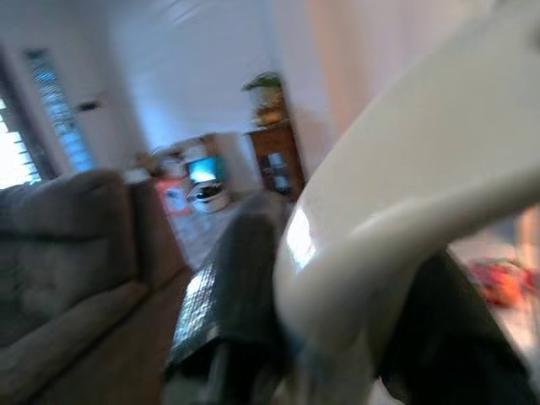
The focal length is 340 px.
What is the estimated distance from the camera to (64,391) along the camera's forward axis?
36.25 inches

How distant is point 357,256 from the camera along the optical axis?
6.1cm

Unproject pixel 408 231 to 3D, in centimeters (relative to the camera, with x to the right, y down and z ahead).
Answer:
(2.3, 0.5, 5.7)

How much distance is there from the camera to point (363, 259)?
0.199 feet

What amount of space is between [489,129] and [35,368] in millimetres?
1146

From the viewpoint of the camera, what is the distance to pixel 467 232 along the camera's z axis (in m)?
0.056

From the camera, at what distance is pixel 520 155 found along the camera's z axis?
0.049 metres

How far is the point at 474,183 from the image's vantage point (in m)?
0.052

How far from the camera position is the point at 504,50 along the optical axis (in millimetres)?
55

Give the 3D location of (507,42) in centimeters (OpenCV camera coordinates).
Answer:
(3.9, -2.6, 5.6)

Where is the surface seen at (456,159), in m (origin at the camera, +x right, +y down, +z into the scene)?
(0.029, -0.006, 0.054)

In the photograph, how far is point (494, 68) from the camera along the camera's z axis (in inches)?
2.18

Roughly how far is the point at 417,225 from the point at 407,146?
1.4cm

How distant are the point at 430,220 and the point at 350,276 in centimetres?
1.7

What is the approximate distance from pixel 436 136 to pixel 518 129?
1.1 centimetres

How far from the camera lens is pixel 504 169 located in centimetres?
5.0
